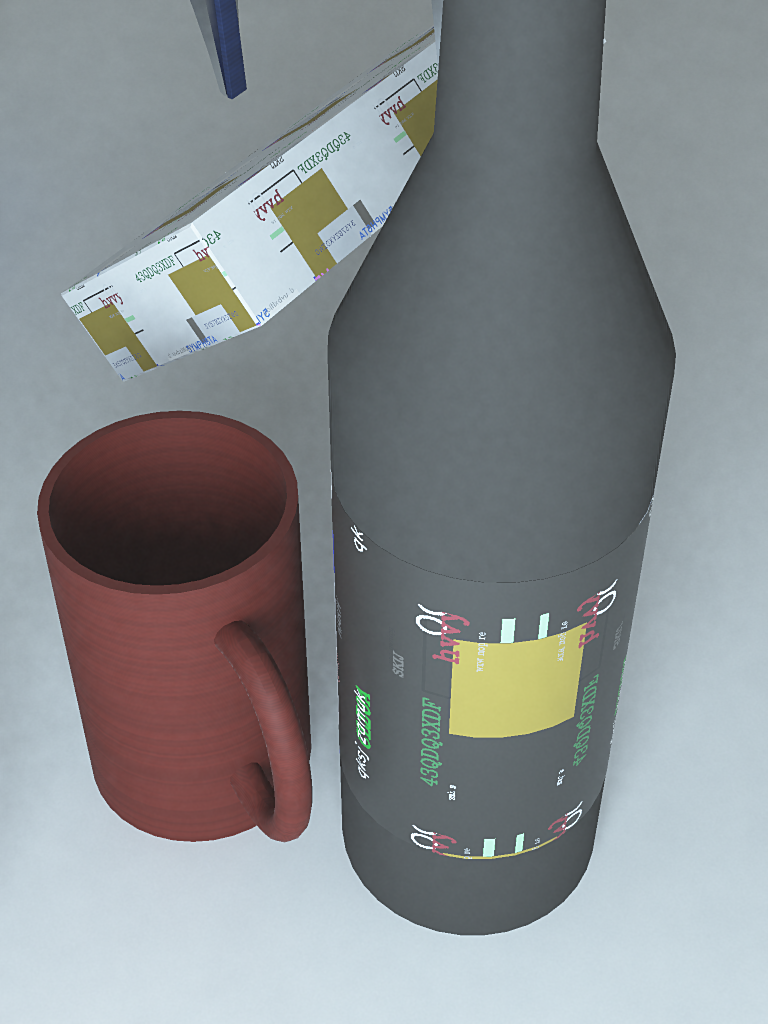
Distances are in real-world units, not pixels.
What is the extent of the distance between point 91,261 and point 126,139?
94 millimetres

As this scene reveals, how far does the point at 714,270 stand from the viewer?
26.59 inches

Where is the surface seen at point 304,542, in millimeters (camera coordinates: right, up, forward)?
(-28, -11, 564)

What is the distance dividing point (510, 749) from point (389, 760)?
0.114 feet

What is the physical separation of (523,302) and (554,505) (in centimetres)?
4.6

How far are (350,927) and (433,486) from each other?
0.177m

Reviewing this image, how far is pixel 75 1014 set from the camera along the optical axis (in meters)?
0.439

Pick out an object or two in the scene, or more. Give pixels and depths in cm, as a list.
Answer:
- box (265, 221): 47.6 cm

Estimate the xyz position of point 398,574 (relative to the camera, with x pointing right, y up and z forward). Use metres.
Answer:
(0.003, -0.014, 0.358)

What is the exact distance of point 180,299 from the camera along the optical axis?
1.599 feet

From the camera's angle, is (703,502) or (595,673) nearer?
(595,673)

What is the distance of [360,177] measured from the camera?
0.499 meters

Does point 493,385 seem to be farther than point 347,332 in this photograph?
No

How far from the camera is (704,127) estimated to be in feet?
2.471

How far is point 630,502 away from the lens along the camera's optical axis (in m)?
0.349

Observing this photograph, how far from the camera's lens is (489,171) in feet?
0.989

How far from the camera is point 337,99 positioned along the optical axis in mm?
563

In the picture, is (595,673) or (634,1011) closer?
(595,673)
